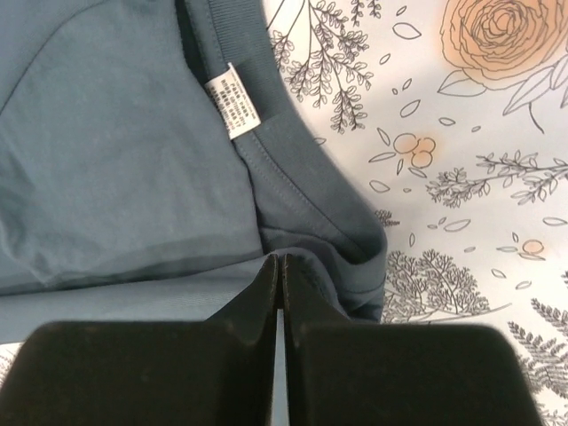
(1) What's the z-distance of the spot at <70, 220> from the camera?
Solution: About 23.2 cm.
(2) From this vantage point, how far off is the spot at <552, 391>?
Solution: About 18.6 cm.
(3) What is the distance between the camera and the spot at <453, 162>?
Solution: About 14.2 cm.
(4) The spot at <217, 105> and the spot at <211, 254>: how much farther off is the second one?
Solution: About 5.5 cm.
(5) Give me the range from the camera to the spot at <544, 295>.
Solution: About 15.9 cm.
